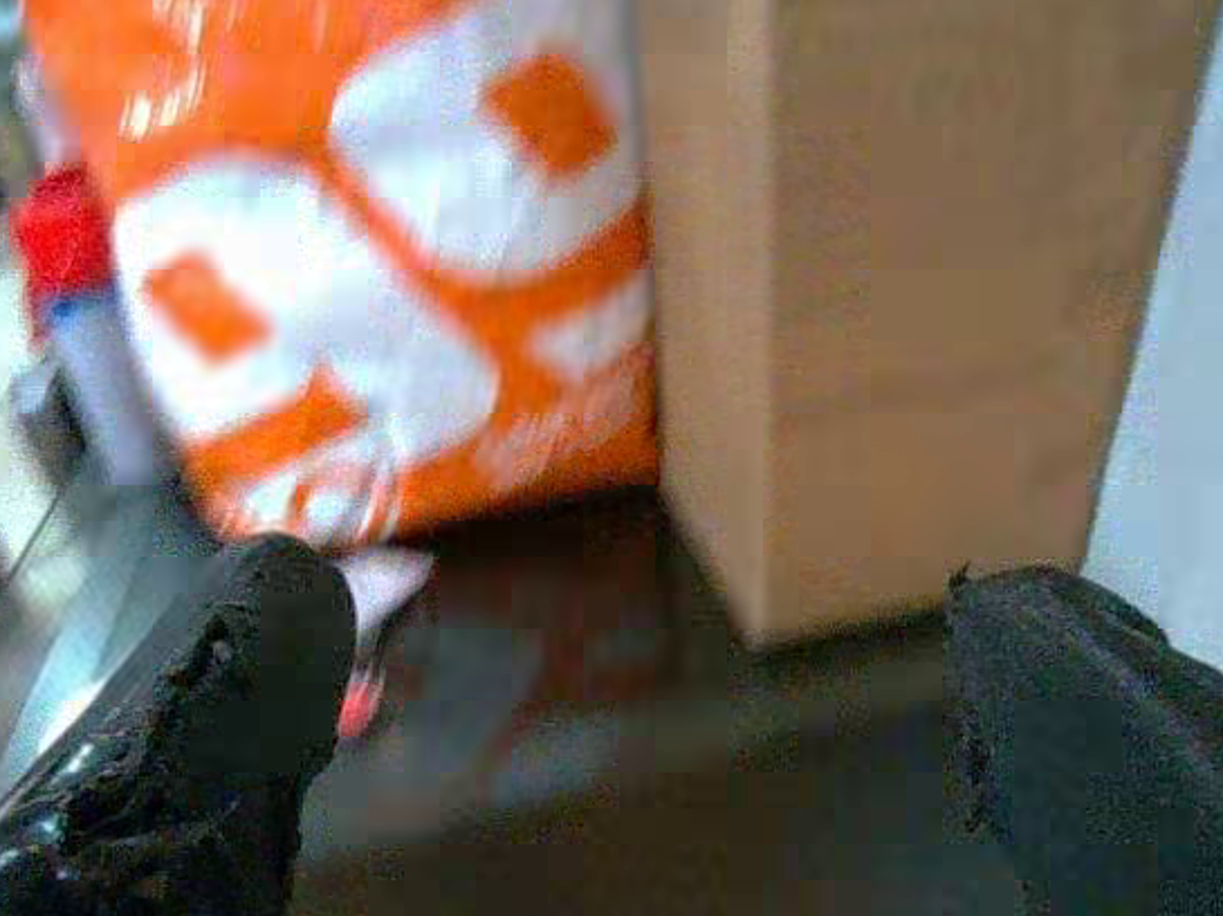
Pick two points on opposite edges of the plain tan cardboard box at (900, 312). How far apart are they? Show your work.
Actual size: about 21.8 cm
Edge pixels: (656, 312), (1143, 312)
Size in the image = 1143 - 656 = 487 px
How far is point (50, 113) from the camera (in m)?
0.463
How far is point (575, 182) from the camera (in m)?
0.443
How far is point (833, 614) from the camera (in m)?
0.429
